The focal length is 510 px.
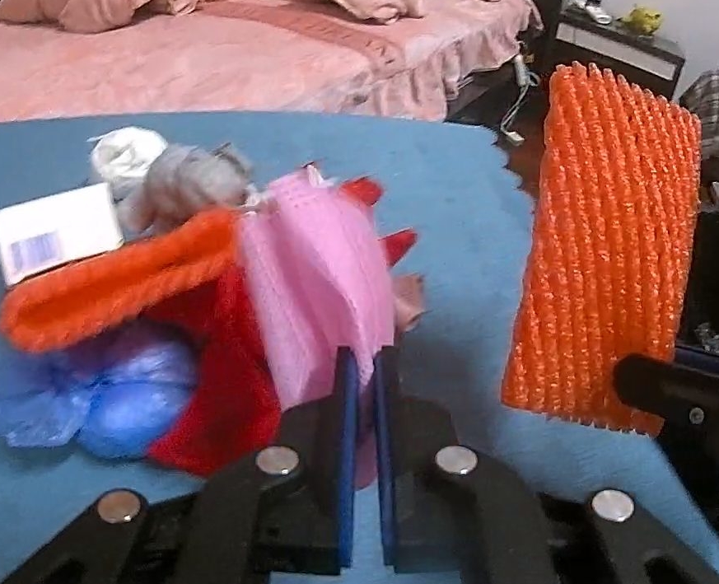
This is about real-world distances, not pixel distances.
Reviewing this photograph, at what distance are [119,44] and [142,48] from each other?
67 millimetres

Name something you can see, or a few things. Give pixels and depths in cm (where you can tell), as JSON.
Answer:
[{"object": "blue bag", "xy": [97, 391], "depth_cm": 17.6}, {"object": "pink foam net sleeve", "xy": [313, 278]}, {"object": "white box", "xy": [56, 230], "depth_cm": 18.1}]

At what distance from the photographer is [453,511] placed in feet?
0.234

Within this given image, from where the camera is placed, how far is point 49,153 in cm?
36.6

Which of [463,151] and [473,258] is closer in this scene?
[473,258]

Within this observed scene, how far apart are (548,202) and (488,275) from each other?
14.8cm

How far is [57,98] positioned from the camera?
550mm

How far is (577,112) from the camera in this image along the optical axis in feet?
0.535

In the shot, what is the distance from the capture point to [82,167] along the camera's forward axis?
13.92 inches

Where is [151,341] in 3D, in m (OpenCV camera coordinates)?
(-0.084, 0.021, 0.193)

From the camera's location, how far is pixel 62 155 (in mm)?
366

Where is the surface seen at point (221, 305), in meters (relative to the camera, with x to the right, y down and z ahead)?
(-0.057, 0.006, 0.205)

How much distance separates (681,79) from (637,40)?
446 millimetres

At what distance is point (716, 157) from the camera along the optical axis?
1547 mm

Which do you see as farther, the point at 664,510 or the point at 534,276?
the point at 664,510

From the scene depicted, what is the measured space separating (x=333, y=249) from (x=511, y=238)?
246 mm

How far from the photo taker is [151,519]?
0.065 meters

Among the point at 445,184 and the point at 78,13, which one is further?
the point at 78,13
